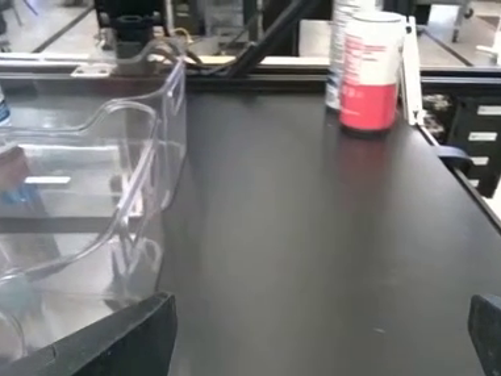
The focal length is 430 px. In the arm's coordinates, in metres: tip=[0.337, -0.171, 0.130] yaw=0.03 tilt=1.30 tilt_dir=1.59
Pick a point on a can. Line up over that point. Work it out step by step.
Can: at (375, 30)
Going straight down, the gripper lands: below the image
Error right in the image ≈ 0.077 m
Error up in the image ≈ 0.415 m
Image right, in the arm's axes = (cos(yaw), sin(yaw)) = (cos(0.03), sin(0.03)) = (1.000, 0.030)
Image up, in the arm's axes = (-sin(yaw), cos(yaw)) = (-0.030, 1.000)
Move = error right × image right + error up × image up = 0.077 × (1.000, 0.030) + 0.415 × (-0.030, 1.000) = (0.065, 0.417) m
New position = tip + move = (0.337, -0.171) + (0.065, 0.417) = (0.402, 0.246) m
Length of the move = √(0.065² + 0.417²) = 0.422 m
Already lined up (within 0.02 m)? 0.422 ≥ 0.02, so no
